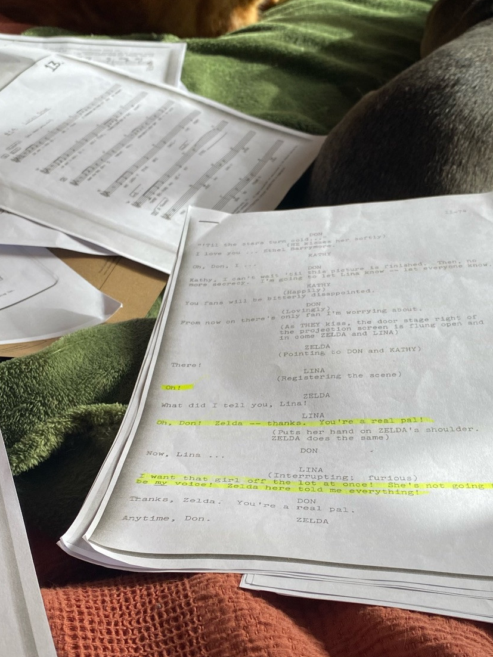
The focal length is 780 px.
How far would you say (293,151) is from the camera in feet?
2.75

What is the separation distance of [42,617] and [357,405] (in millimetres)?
203

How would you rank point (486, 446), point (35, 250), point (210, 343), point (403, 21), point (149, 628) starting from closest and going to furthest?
point (149, 628), point (486, 446), point (210, 343), point (35, 250), point (403, 21)

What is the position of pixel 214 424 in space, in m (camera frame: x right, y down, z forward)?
(-0.02, 0.06, 0.45)

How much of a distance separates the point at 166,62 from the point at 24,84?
0.63ft

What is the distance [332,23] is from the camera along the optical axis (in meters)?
1.13

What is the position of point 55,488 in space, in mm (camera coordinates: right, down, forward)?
(-105, 89, 433)

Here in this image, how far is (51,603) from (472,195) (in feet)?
1.40

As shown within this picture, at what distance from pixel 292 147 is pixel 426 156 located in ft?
0.60

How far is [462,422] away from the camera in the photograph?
0.43m

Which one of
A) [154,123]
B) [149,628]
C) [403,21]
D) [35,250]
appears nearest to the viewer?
[149,628]

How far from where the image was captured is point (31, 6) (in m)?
1.20

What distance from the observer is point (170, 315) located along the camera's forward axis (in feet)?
1.75

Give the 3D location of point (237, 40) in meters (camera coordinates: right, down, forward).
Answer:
(-0.01, -0.37, 1.05)

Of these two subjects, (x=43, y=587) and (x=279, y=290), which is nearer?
(x=43, y=587)

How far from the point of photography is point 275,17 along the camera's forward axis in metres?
1.18

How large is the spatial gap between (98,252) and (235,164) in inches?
7.3

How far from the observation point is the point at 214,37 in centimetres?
114

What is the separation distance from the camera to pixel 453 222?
1.84 feet

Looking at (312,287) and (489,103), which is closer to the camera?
(312,287)

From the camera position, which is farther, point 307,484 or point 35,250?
point 35,250

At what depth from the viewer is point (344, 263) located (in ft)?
1.79

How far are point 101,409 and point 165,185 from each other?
35cm
